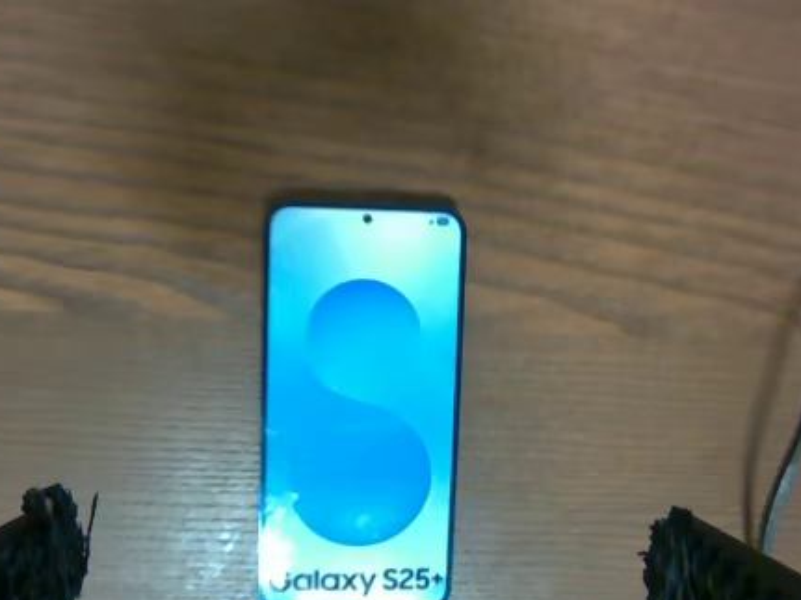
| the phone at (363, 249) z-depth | 22.3 centimeters |
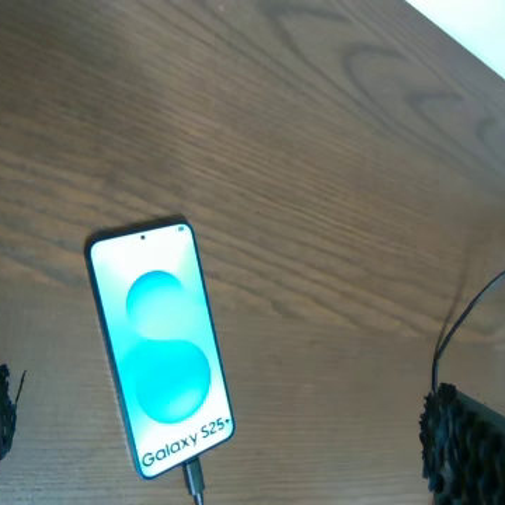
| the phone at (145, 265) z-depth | 29.3 centimeters |
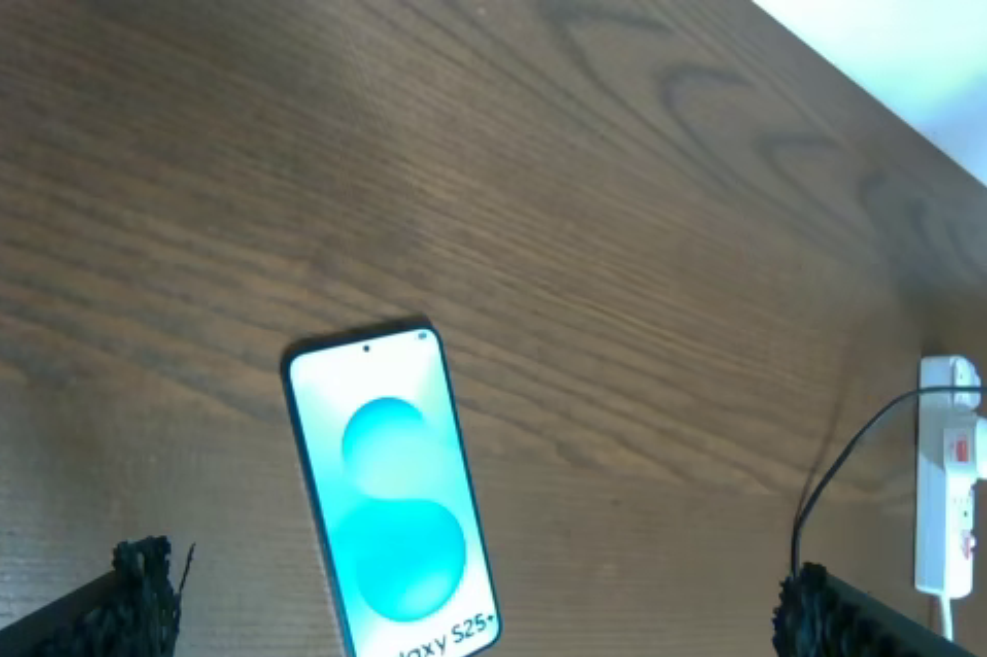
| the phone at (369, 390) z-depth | 29.3 centimeters |
